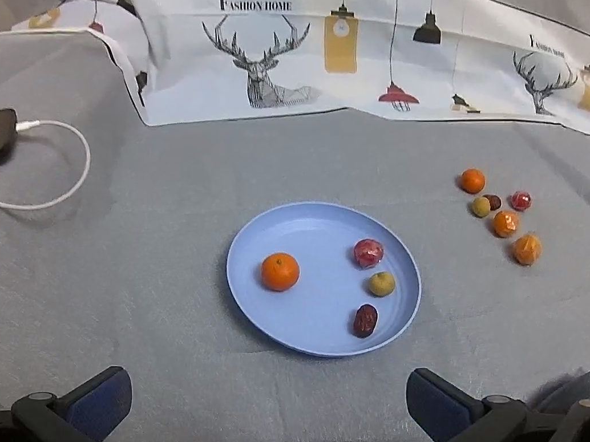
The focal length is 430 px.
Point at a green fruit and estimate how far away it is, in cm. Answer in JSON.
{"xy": [380, 283], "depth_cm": 41.8}
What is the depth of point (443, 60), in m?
0.697
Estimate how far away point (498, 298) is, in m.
0.437
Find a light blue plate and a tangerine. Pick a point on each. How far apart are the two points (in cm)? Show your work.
Light blue plate: at (311, 316), depth ≈ 40.6 cm
Tangerine: at (279, 267), depth ≈ 40.9 cm
Offset in the image plane ≈ 5.6 cm
Depth offset = 40.9 − 40.6 = 0.3 cm
Total distance = √(offset in the image plane² + depth offset²) = √(5.6² + 0.3²) = 5.6 cm
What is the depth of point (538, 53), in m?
0.666
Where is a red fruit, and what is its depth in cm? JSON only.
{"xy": [368, 252], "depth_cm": 44.3}
